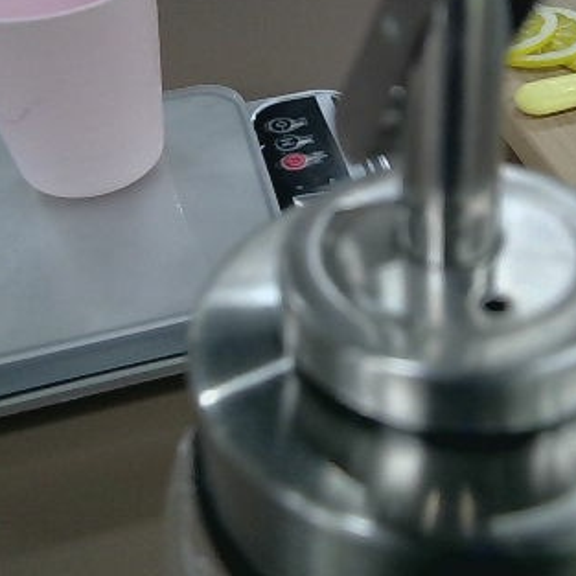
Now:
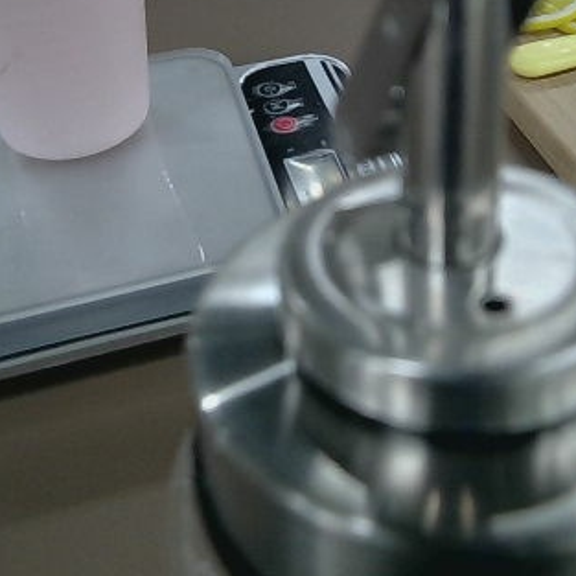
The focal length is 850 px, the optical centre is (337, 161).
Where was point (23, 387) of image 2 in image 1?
[39, 418]
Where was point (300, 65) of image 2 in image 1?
[311, 100]
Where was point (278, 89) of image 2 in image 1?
[289, 125]
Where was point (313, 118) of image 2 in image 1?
[323, 155]
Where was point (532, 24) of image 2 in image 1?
[539, 60]
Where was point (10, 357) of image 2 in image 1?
[27, 392]
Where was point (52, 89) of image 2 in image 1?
[70, 132]
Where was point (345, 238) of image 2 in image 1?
moved
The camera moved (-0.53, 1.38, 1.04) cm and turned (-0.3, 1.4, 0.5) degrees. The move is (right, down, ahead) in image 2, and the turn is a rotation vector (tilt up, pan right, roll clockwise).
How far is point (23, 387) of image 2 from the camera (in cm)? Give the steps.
Same point in image 1: (39, 418)
Lens distortion: small
Corrected for the turn = (39, 418) rotated by (0.3, -1.4, -0.5) degrees = (18, 418)
Shift in y = 418 - 387 = 31 px
Pixels from centre = 418 - 161 = 257 px
Depth = (focal length * move down - pixels from centre * move ahead) / shift = (850 * 1.38 - 257 * 1.04) / 31 = (1173 - 267.28) / 31 = 905.72 / 31 = 29.2 cm
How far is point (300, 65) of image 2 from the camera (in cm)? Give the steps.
Same point in image 1: (311, 100)
Lens distortion: small
Corrected for the turn = (311, 100) rotated by (0.3, -1.4, -0.5) degrees = (290, 96)
Shift in y = 96 - 65 = 31 px
Pixels from centre = 96 - 161 = -65 px
Depth = (focal length * move down - pixels from centre * move ahead) / shift = (850 * 1.38 - (-65) * 1.04) / 31 = (1173 - (-67.6)) / 31 = 1240.6 / 31 = 40.0 cm
